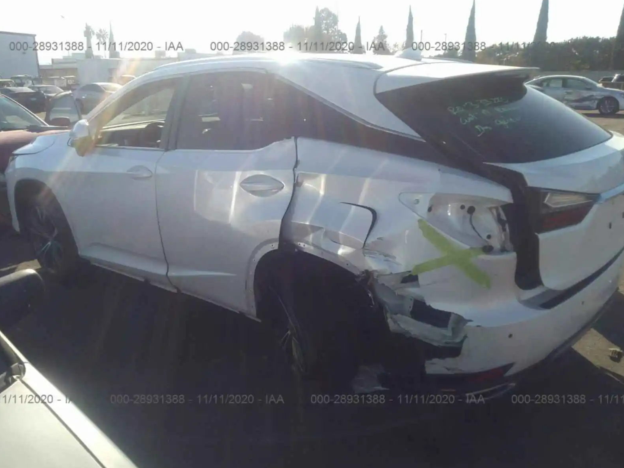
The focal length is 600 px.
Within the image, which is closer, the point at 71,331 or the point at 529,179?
the point at 529,179

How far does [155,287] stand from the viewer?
17.4ft

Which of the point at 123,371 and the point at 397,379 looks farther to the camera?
the point at 123,371

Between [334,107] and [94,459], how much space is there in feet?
6.91

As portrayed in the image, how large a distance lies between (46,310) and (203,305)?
1.26 metres

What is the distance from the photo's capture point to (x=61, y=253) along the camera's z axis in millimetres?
5052

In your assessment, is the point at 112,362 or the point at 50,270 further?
the point at 50,270

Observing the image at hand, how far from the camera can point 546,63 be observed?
42.2 m

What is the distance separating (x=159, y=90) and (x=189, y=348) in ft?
6.09

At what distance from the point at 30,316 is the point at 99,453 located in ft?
11.1

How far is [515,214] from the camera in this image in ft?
8.64

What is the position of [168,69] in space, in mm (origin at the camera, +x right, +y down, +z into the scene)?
(-1007, -1155, 4258)

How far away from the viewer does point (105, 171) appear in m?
4.38

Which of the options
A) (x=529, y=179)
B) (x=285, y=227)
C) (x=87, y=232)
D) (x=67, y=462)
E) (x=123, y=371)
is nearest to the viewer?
(x=67, y=462)

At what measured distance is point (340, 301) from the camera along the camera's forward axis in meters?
3.12

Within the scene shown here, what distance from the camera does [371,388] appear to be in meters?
3.10

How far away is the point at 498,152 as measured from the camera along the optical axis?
279cm

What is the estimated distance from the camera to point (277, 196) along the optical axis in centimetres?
324

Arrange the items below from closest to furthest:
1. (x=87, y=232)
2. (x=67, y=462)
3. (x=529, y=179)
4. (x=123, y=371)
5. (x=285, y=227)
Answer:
1. (x=67, y=462)
2. (x=529, y=179)
3. (x=285, y=227)
4. (x=123, y=371)
5. (x=87, y=232)

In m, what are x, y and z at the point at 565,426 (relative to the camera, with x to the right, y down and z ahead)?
(1.37, 1.04, 3.25)

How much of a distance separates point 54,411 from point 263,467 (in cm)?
140

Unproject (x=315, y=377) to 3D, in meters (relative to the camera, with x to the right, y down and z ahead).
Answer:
(0.02, 0.78, 3.28)

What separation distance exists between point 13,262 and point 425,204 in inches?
192
